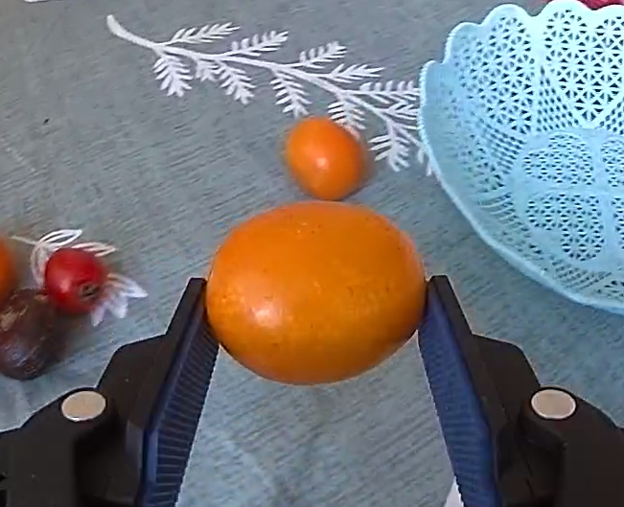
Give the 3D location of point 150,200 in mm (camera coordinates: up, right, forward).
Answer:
(25, -82, 291)

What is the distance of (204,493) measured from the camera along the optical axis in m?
0.206

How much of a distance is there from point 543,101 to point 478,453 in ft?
0.985

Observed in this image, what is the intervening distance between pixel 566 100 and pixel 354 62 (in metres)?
0.138

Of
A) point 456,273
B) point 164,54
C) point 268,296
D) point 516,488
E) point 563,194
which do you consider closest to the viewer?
point 516,488

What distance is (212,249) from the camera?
0.903ft

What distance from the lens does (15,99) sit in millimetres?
332

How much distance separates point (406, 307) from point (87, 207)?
22.3cm

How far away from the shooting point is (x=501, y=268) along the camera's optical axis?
269 millimetres

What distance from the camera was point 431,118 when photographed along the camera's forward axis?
0.881 feet

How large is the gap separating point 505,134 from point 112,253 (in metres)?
0.220

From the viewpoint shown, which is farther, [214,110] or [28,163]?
[214,110]

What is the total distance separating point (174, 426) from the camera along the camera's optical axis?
0.281ft

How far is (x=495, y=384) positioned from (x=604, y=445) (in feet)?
0.066

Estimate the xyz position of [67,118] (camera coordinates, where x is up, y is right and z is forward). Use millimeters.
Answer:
(76, -146, 324)

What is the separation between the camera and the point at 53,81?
0.342 metres

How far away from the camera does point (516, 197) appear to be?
29.7cm

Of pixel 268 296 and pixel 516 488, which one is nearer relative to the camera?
pixel 516 488

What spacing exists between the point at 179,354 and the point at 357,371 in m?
0.034

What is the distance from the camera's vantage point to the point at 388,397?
9.03 inches

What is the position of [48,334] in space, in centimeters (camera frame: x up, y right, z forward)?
(-3.5, -10.4, 21.8)

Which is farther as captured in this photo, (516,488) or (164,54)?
(164,54)

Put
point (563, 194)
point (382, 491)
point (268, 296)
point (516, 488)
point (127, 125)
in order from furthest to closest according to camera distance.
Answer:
point (127, 125) > point (563, 194) > point (382, 491) > point (268, 296) > point (516, 488)
